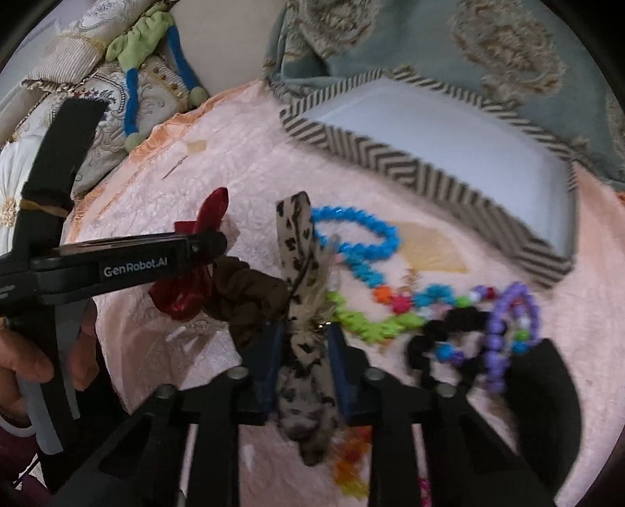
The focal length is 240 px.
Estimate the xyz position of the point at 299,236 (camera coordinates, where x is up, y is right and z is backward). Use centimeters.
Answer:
(1.7, -0.2, -13.8)

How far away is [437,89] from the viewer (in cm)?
25.4

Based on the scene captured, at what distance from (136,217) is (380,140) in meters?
0.301

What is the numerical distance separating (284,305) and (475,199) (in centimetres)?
15.5

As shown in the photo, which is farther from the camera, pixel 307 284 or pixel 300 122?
pixel 300 122

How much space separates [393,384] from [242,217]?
17.3 centimetres

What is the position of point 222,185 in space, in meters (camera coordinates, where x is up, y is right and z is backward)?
(0.084, -0.083, -0.228)

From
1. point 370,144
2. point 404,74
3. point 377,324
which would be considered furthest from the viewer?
point 404,74

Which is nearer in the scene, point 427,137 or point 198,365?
point 198,365

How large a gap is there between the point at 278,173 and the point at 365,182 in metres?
0.086

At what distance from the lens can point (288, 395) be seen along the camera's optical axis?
0.096 m

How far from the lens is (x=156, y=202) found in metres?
0.247

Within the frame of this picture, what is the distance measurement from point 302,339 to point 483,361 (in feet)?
0.337

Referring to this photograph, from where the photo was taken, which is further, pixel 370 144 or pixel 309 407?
pixel 370 144

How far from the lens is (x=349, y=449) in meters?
0.093

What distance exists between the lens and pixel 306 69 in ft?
1.141

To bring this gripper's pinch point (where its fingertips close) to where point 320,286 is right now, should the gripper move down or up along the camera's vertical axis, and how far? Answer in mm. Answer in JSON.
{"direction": "up", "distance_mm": 25}

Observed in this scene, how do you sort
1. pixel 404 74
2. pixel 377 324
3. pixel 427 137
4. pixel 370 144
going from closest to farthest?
pixel 377 324 < pixel 370 144 < pixel 427 137 < pixel 404 74

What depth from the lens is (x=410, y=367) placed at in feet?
0.367

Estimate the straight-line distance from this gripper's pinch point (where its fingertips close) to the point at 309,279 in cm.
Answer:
3.0

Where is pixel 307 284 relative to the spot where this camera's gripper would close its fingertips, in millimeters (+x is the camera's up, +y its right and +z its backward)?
(26, 2, -6)

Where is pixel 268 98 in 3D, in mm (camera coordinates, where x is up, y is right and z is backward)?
(343, -69, -396)

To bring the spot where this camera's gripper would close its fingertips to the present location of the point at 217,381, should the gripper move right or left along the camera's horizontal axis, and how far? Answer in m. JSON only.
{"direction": "left", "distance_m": 0.031}

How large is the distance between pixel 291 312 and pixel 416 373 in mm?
77

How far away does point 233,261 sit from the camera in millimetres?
156

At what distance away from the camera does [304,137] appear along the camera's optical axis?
25.1cm

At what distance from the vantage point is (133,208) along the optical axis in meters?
0.261
